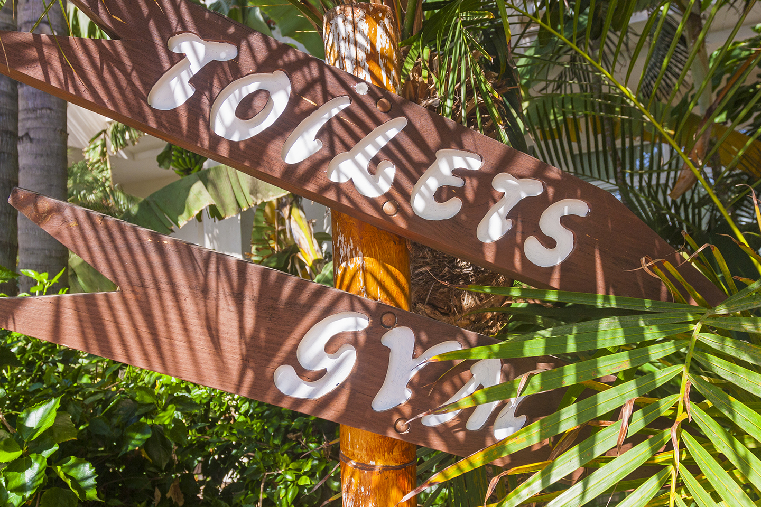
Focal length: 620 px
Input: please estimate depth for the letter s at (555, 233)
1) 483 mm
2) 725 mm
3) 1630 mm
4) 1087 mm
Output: 2
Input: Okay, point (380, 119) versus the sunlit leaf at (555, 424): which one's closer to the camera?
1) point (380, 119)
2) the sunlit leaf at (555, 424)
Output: 2
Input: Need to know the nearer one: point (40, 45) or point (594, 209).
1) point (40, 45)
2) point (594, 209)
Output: 1
